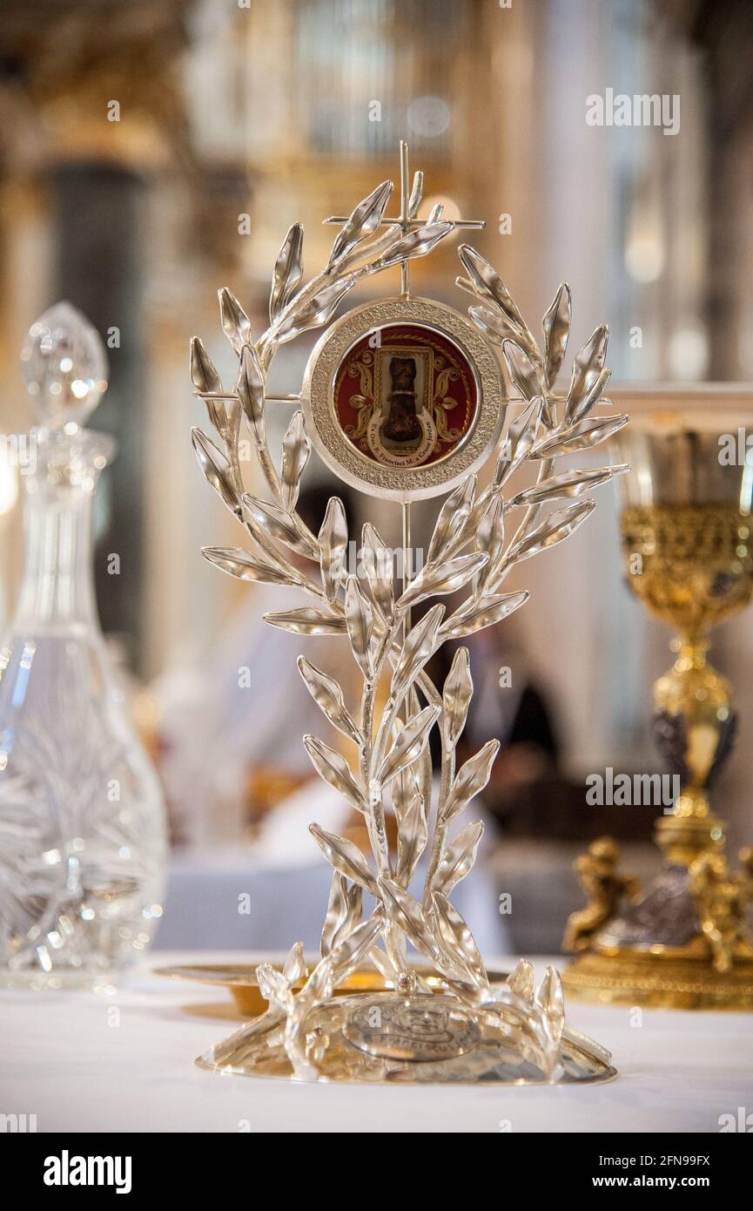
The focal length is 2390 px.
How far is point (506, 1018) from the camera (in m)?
0.879
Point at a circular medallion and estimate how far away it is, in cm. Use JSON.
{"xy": [403, 397], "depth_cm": 91.6}
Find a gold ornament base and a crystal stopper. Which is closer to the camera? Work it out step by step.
Gold ornament base: at (406, 1048), depth ≈ 85.9 cm
Crystal stopper: at (64, 366), depth ≈ 112.4 cm
Comparison: 85.9 < 112.4
Closer: gold ornament base
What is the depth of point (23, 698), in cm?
109.6
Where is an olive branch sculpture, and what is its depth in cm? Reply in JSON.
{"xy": [391, 627], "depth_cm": 91.1}
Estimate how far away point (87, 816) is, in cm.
108.4
